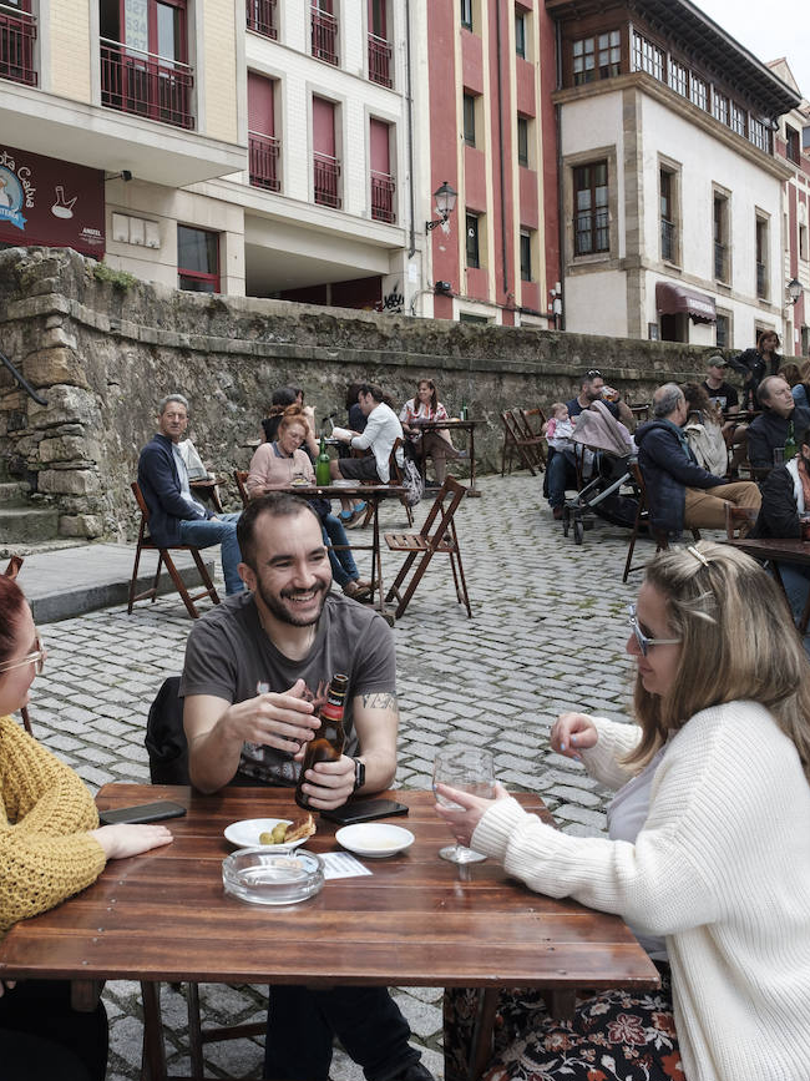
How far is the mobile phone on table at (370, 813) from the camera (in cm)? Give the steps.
Endpoints: (321, 818), (407, 805)
Physical size ~ 17.1 cm
Apparent size = sqrt((407 - 321)**2 + (818 - 805)**2) = 87 px
Focal length ~ 1160 px
Distance = focal length * physical size / apparent size = 1160 * 17.1 / 87 = 228.0 cm
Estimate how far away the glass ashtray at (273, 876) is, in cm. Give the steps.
Endpoints: (222, 876), (323, 876)
Physical size ~ 16.6 cm
Apparent size = 323 - 222 = 101 px
Distance = focal length * physical size / apparent size = 1160 * 16.6 / 101 = 190.7 cm
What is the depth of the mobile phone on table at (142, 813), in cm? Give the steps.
Endpoints: (99, 823), (185, 807)
Physical size ~ 17.3 cm
Apparent size = sqrt((185 - 99)**2 + (823 - 807)**2) = 87 px
Distance = focal length * physical size / apparent size = 1160 * 17.3 / 87 = 230.7 cm
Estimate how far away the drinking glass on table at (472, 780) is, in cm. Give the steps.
Endpoints: (457, 744), (468, 865)
Physical size ~ 21.6 cm
Apparent size = sqrt((468 - 457)**2 + (865 - 744)**2) = 121 px
Distance = focal length * physical size / apparent size = 1160 * 21.6 / 121 = 207.1 cm
